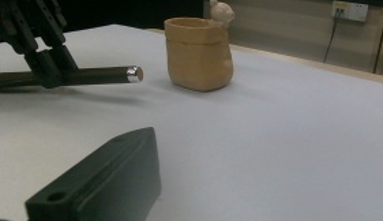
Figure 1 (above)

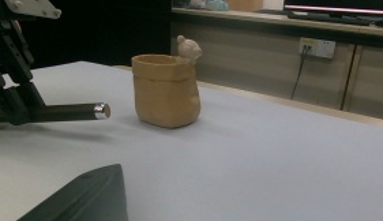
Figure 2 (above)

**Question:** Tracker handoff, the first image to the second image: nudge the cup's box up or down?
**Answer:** down

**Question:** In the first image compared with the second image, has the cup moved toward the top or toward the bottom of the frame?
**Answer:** toward the top

